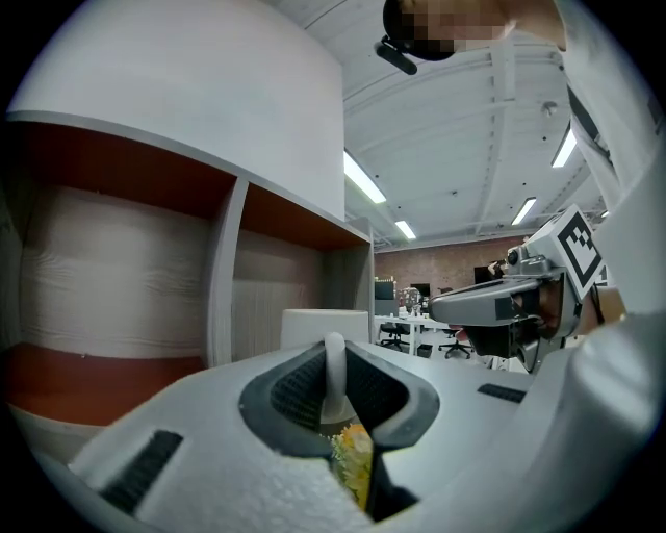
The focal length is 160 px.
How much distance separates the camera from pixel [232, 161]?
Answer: 216 millimeters, roughly.
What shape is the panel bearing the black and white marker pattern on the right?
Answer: Square
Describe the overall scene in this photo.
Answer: A gripper with dark jaws is in the foreground, next to an open shelving unit with reddish-brown surfaces. Other robotic equipment is on the right, and part of a person is at the top. Behind them is a workspace with desks, office chairs and a brick wall under a white ceiling.
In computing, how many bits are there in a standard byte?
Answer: Eight
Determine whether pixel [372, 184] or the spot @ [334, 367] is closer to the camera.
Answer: Looks like the spot @ [334, 367].
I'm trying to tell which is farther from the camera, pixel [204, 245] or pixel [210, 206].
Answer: I think pixel [204, 245].
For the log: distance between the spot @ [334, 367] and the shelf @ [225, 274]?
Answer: They're about 106 millimeters apart.
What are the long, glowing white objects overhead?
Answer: Ceiling lights
